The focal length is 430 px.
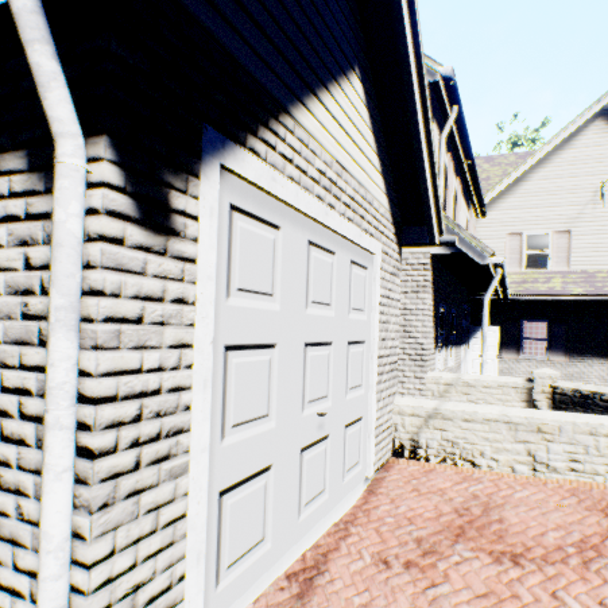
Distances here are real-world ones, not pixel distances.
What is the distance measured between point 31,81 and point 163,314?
125cm

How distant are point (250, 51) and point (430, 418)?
198 inches

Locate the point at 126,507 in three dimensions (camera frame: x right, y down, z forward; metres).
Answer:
(-0.82, 0.95, 2.05)

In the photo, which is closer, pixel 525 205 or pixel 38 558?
pixel 38 558

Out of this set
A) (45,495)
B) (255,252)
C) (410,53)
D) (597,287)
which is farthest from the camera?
(597,287)

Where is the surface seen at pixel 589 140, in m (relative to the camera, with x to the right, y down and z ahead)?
(11.07, -6.28, 16.03)

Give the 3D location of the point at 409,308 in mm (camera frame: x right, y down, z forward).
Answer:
(2212, 97, 8805)

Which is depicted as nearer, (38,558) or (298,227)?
(38,558)

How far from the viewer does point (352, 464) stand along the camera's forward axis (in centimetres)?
491

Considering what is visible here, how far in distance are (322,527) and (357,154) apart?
13.1ft

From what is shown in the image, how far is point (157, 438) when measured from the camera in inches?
87.5

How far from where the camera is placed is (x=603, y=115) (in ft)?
52.2

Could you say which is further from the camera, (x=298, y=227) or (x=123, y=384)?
(x=298, y=227)

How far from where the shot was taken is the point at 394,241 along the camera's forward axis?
20.4ft

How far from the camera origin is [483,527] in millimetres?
4383

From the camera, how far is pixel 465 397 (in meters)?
8.26

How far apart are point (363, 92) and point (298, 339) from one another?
304cm

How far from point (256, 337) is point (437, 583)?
2729mm

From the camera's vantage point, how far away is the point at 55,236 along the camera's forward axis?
1.89m

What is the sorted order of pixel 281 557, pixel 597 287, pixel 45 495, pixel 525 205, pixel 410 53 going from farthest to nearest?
pixel 525 205
pixel 597 287
pixel 410 53
pixel 281 557
pixel 45 495

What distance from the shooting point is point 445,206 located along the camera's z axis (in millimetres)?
10447

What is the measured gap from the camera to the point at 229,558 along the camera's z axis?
284 centimetres

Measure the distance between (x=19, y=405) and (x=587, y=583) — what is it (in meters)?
4.46
